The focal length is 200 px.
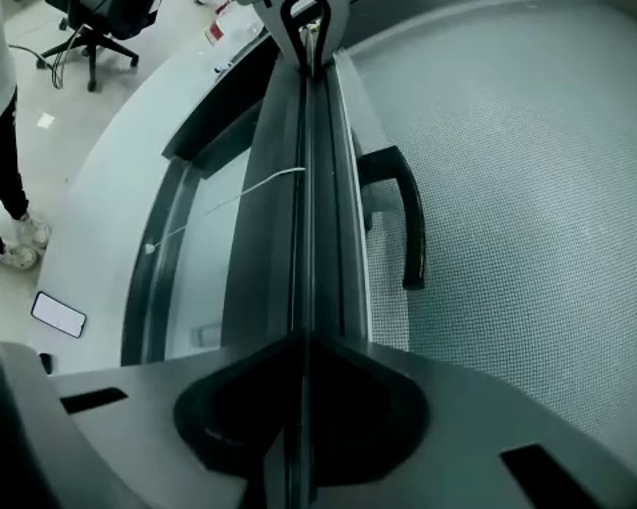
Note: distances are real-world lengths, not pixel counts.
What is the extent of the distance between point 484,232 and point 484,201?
0.098 ft

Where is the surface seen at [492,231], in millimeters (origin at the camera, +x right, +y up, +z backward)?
(140, 16, -134)

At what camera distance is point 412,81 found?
0.664 ft

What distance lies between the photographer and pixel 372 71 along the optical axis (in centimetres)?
24.1

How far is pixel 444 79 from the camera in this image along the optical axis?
18.1 centimetres

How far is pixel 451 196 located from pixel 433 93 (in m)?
0.148

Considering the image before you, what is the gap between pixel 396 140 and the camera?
0.199 metres

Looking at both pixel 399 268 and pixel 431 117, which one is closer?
pixel 399 268

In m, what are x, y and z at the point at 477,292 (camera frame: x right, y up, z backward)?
(0.120, -0.031, -0.132)

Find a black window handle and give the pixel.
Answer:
[409,225]

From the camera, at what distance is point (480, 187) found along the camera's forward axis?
150mm

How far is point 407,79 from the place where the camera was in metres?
0.207

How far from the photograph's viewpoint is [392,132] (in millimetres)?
202

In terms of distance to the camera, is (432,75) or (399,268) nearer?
(399,268)

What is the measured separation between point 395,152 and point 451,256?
0.096 metres

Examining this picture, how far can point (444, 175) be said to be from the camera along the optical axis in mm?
168

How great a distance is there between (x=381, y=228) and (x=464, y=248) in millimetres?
70
